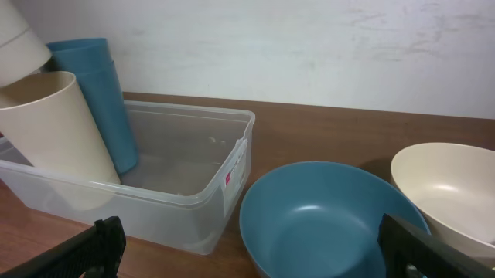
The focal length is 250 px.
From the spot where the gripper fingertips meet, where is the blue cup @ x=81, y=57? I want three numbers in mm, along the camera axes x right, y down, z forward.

(-200, -133, 209)

